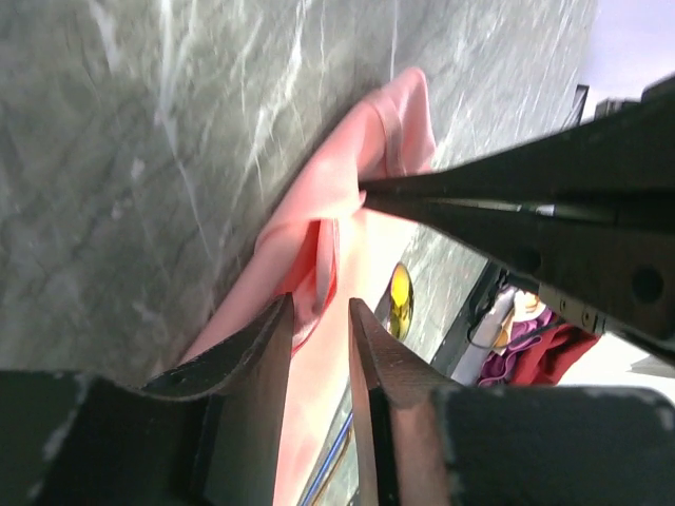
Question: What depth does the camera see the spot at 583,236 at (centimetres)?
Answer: 10 centimetres

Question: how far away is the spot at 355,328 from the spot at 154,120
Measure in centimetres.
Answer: 7 centimetres

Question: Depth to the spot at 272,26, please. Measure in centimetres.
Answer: 12 centimetres

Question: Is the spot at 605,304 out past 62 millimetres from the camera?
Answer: yes

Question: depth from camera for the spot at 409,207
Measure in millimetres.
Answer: 145 millimetres

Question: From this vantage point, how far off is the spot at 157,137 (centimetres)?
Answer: 10 centimetres

